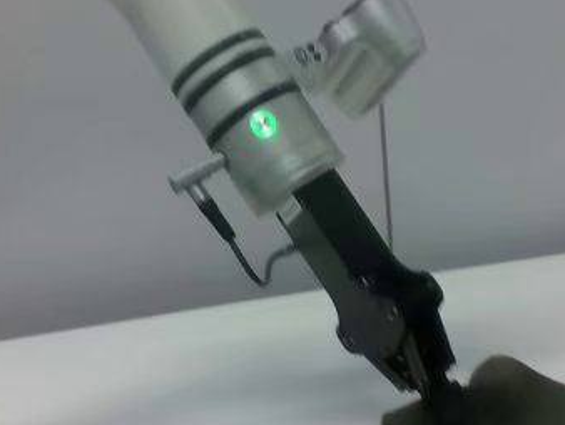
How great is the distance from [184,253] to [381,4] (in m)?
0.352

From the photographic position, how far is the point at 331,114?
2.835ft

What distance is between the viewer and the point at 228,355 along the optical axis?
709 millimetres

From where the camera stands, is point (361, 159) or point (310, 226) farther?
point (361, 159)

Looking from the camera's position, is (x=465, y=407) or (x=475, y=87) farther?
(x=475, y=87)

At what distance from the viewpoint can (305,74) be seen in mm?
582

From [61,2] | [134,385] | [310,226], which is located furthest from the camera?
[61,2]

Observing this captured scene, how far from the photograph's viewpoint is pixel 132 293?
850 millimetres

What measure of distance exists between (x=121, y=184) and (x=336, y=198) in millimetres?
323

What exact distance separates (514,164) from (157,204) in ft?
1.036

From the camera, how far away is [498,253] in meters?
0.915

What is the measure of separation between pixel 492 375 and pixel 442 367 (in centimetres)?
5.4

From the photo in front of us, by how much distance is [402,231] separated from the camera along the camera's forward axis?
89.7 centimetres

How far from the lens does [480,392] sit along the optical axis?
586mm

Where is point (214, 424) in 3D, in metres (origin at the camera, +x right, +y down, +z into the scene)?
(-0.040, 0.126, 0.601)

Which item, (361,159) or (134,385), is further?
(361,159)

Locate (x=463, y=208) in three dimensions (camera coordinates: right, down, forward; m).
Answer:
(0.161, -0.004, 0.901)

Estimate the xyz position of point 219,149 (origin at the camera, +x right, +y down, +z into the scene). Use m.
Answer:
(-0.034, -0.034, 0.554)

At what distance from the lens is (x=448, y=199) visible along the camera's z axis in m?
0.897

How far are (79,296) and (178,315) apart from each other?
95 millimetres

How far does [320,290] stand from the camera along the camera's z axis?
88.1cm

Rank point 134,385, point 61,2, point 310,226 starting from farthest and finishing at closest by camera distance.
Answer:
1. point 61,2
2. point 134,385
3. point 310,226

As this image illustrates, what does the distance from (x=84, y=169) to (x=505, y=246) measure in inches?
14.94
